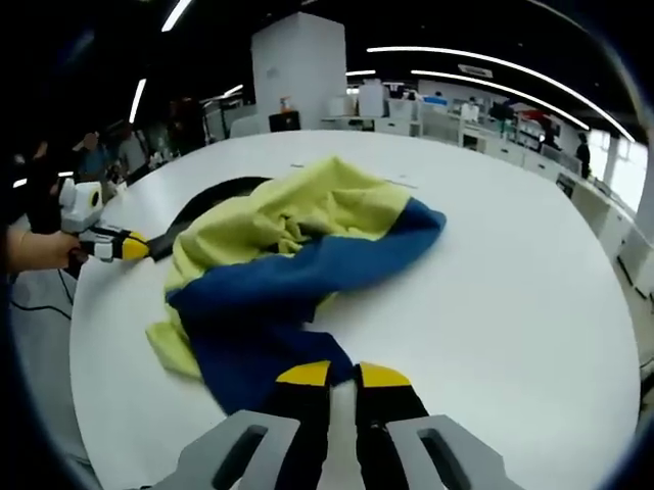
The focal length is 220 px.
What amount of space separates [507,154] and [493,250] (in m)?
2.04

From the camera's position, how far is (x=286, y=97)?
6.898 ft

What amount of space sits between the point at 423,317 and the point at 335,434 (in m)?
0.10

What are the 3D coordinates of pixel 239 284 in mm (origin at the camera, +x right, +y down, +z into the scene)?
(-59, 14, 121)

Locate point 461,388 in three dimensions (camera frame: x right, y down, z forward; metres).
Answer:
(0.076, 0.078, 0.101)

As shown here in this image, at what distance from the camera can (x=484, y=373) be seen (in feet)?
0.34

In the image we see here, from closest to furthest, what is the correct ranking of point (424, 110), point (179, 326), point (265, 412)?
1. point (265, 412)
2. point (179, 326)
3. point (424, 110)

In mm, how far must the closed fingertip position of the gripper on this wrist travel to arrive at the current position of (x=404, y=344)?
32

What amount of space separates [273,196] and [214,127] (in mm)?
5366

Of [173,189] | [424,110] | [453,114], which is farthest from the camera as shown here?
[424,110]

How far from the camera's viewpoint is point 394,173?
0.39m

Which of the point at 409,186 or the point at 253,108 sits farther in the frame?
the point at 253,108

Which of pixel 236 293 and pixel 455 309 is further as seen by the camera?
pixel 455 309

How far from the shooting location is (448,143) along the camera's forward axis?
167.7 cm

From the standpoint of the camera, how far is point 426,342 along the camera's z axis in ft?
0.42

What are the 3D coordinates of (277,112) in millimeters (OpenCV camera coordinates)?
(-818, -2023, 2355)

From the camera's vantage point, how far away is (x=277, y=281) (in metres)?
0.12

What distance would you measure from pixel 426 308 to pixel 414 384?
6.1 cm

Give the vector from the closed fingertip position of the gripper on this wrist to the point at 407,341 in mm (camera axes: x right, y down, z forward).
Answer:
(34, -3, 4)

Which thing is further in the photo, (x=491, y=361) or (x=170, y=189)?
(x=170, y=189)

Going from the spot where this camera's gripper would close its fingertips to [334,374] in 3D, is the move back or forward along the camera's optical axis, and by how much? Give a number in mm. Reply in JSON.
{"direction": "back", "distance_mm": 20}

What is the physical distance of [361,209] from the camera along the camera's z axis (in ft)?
0.70

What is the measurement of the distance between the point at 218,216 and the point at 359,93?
8.209 feet

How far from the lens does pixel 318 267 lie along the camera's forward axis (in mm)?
138

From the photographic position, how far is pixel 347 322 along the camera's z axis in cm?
14.7

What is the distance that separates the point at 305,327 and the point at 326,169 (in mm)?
157

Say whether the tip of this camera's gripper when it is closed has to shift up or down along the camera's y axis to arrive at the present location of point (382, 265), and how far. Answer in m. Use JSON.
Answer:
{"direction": "up", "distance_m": 0.052}
